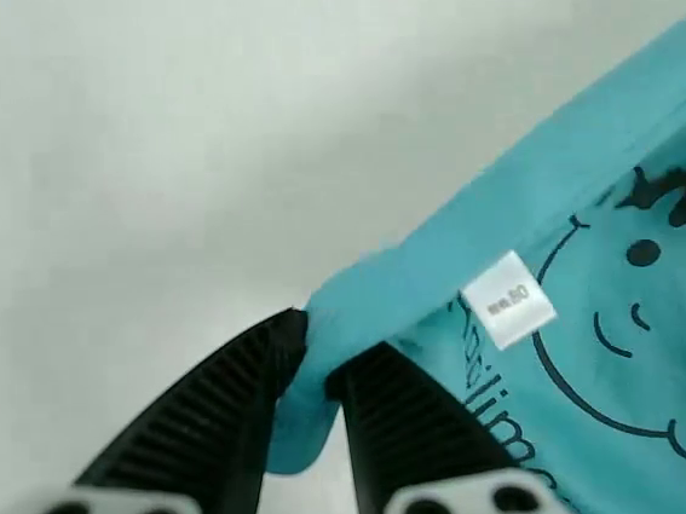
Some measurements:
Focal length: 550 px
Is the point at (x=224, y=115) located more distant from the camera compared to the point at (x=645, y=188)?
[A] Yes
[B] No

A

Need depth of the point at (x=274, y=219) from the camera.
[A] 24.2 centimeters
[B] 51.3 centimeters
[C] 5.4 centimeters
[D] 11.4 centimeters

A

Tell me how far into the scene the point at (x=519, y=58) sits, measured from the camera.
[A] 21.8 centimeters
[B] 10.5 centimeters
[C] 45.2 centimeters

A

how far away is the point at (x=311, y=15) from the camera in this shot
[A] 11.4 centimeters
[B] 23.8 centimeters

B

is the point at (x=120, y=179) further away than 10 centimeters from cam
[A] No
[B] Yes

B

